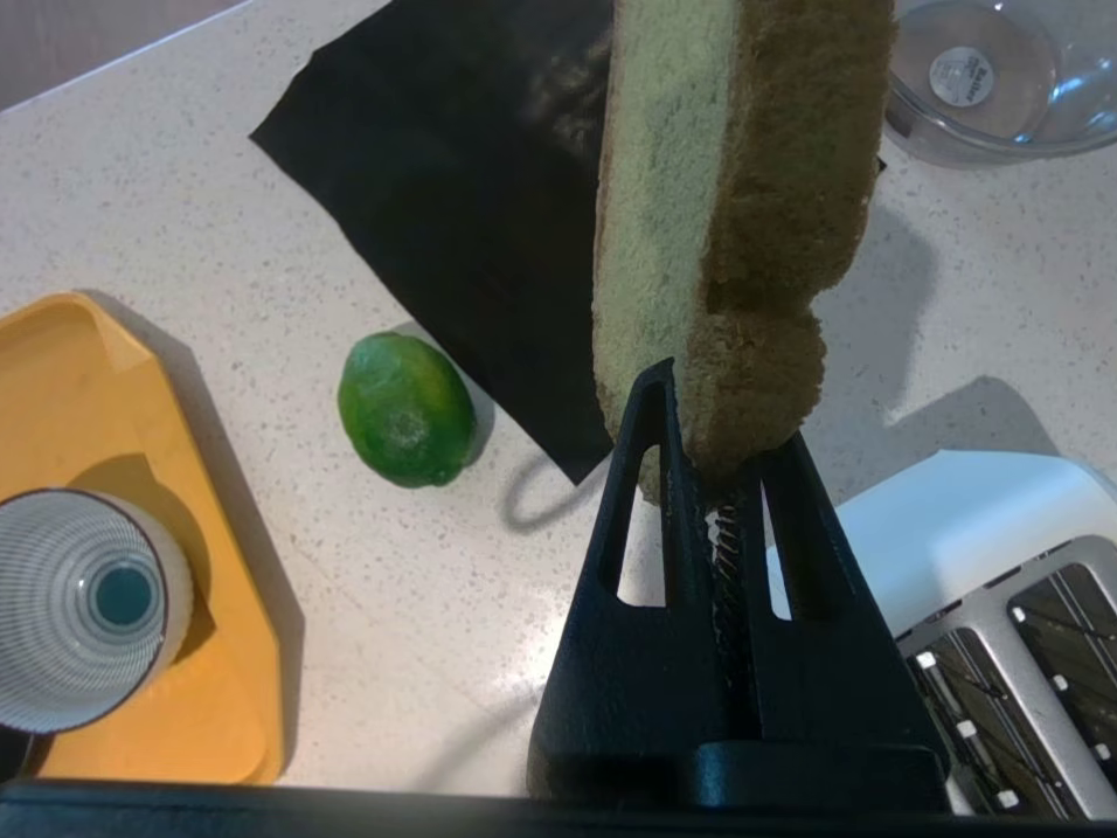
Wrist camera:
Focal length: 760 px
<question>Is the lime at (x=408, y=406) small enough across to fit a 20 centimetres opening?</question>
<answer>yes</answer>
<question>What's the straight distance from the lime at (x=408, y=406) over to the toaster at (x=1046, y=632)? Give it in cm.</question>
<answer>My estimate is 27.8 centimetres.</answer>
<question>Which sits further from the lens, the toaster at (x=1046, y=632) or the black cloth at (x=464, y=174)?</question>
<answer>Probably the black cloth.</answer>
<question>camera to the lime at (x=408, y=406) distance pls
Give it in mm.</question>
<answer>362 millimetres from the camera.</answer>
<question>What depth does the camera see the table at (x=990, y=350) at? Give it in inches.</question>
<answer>It's roughly 16.2 inches from the lens.</answer>
